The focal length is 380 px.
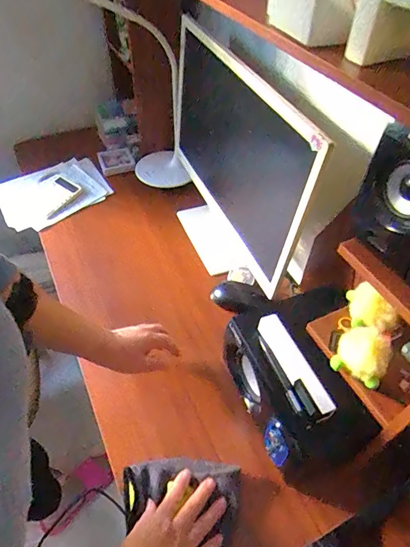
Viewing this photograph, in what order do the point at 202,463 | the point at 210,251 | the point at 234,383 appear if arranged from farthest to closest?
1. the point at 210,251
2. the point at 234,383
3. the point at 202,463

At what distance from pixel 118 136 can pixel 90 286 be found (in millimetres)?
499

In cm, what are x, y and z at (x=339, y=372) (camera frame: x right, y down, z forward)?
(18.1, 13.3, 51.4)

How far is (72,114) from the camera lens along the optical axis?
1126 mm

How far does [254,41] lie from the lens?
716 millimetres

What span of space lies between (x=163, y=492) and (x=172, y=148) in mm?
782

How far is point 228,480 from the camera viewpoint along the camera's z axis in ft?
1.816

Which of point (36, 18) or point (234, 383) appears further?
point (36, 18)

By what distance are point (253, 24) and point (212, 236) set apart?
444 mm

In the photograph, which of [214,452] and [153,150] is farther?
[153,150]

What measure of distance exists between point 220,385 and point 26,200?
2.230 ft

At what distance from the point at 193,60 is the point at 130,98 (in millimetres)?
307

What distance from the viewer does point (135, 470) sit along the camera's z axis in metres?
0.559

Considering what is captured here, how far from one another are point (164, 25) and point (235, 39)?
6.43 inches

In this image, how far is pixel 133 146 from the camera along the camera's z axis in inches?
42.29

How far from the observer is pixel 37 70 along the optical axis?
43.41 inches

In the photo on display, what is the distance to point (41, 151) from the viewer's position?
1.182m

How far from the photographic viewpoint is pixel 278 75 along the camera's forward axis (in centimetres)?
67.9

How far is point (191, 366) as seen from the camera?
0.680 m

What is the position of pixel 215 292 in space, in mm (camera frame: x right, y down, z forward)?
(21, 38, 791)

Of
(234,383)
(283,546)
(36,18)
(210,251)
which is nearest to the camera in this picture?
(283,546)

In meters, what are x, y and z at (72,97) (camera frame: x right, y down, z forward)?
(-0.384, -0.509, 1.109)

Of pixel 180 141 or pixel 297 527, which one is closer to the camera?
pixel 297 527
